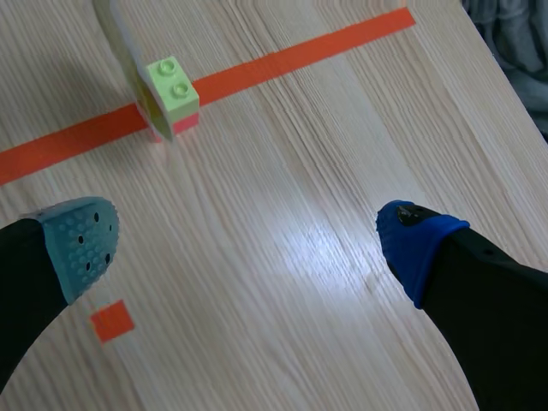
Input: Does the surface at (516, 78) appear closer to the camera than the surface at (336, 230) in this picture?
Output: No
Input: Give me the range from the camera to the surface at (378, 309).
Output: 24.4 cm
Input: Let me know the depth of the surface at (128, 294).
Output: 20.9 cm
